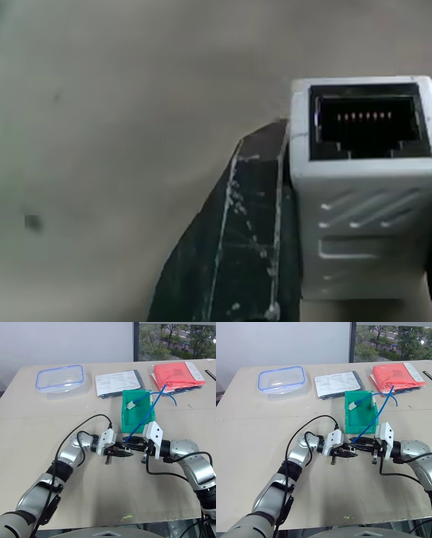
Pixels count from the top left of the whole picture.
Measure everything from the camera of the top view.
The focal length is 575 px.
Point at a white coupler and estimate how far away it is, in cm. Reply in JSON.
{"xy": [364, 172], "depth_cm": 7.4}
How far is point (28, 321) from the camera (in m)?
0.086
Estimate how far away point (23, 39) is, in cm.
13.1
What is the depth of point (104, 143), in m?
0.110
